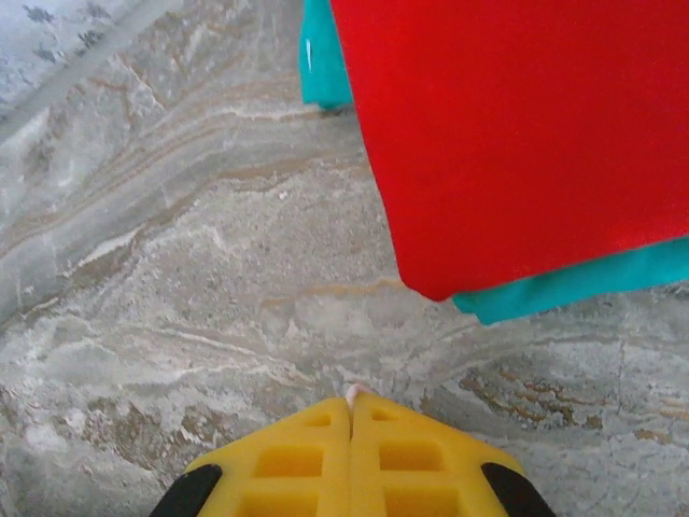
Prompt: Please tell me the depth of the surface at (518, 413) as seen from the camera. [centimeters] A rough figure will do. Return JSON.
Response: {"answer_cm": 13}

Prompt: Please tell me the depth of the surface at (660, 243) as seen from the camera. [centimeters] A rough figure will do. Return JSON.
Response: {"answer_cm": 10}

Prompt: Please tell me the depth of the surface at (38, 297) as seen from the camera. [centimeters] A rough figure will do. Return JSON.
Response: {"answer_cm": 25}

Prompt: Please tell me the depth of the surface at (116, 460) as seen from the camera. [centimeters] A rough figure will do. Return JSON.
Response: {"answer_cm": 21}

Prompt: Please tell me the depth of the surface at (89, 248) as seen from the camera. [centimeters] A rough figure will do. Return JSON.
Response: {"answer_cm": 23}

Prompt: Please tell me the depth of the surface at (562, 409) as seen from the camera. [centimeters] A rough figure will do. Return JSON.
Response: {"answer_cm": 13}

